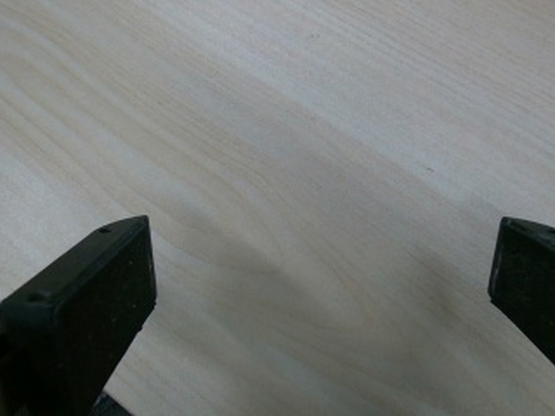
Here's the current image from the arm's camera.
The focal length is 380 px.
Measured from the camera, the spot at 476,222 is 12 cm away.
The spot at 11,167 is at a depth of 13 cm.
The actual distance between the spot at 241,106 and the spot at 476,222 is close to 8 cm.
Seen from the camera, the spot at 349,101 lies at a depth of 13 cm.
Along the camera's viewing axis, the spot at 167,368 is 12 cm out.
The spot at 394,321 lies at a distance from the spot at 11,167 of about 14 cm.
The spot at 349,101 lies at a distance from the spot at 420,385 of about 9 cm.
